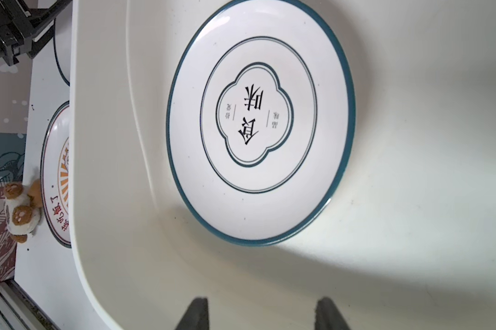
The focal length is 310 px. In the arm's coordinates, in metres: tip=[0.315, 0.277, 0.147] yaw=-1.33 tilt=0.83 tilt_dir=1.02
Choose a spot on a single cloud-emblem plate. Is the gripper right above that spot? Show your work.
Single cloud-emblem plate: at (261, 118)
Where the gripper would land: (380, 236)
Offset right in the picture ≈ -0.083 m
Offset up in the picture ≈ 0.076 m
Picture right, in the arm's axes = (cos(yaw), sin(yaw)) = (cos(-1.33), sin(-1.33)) = (0.238, -0.971)
Picture up, in the arm's axes = (-sin(yaw), cos(yaw)) = (0.971, 0.238)
Move = offset right · picture right + offset up · picture up = -0.083 · (0.238, -0.971) + 0.076 · (0.971, 0.238) = (0.054, 0.099) m
Target = tip + move = (0.315, 0.277) + (0.054, 0.099) = (0.369, 0.376) m
Distance to move = √(0.054² + 0.099²) = 0.113 m
Lined up (within 0.02 m)? 0.113 ≥ 0.02, so no
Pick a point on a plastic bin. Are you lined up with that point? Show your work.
Plastic bin: at (491, 104)
Where the gripper would land: (380, 236)
Offset right in the picture ≈ 0.060 m
Offset up in the picture ≈ 0.072 m
Picture right, in the arm's axes = (cos(yaw), sin(yaw)) = (cos(-1.33), sin(-1.33)) = (0.238, -0.971)
Picture up, in the arm's axes = (-sin(yaw), cos(yaw)) = (0.971, 0.238)
Move = offset right · picture right + offset up · picture up = 0.060 · (0.238, -0.971) + 0.072 · (0.971, 0.238) = (0.084, -0.041) m
Target = tip + move = (0.315, 0.277) + (0.084, -0.041) = (0.399, 0.236) m
Distance to move = √(0.084² + (-0.041)²) = 0.093 m
Lined up (within 0.02 m)? 0.093 ≥ 0.02, so no
